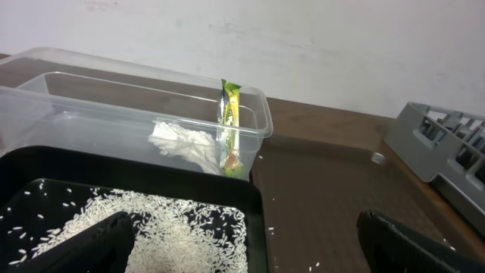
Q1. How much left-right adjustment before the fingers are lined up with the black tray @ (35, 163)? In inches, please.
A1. Roughly 8.9 in to the left.

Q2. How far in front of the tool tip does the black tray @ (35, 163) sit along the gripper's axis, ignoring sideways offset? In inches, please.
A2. I'd say 6.0 in.

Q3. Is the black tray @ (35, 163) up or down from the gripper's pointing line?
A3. Move down.

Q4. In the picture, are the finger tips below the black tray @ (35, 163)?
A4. Yes.

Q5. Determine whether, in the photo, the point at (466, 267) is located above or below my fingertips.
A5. The point at (466, 267) appears below the fingertips in the photo.

